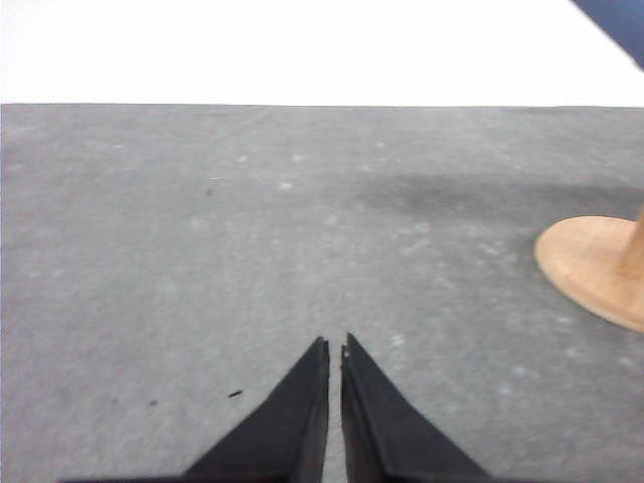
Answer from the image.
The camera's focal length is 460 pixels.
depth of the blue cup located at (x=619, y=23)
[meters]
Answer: roughly 0.266 meters
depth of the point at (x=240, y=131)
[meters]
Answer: roughly 0.609 meters
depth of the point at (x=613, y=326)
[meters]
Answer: roughly 0.327 meters
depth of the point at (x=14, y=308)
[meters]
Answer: roughly 0.316 meters
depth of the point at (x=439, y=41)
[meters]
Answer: roughly 0.682 meters
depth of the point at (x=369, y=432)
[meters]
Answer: roughly 0.081 meters
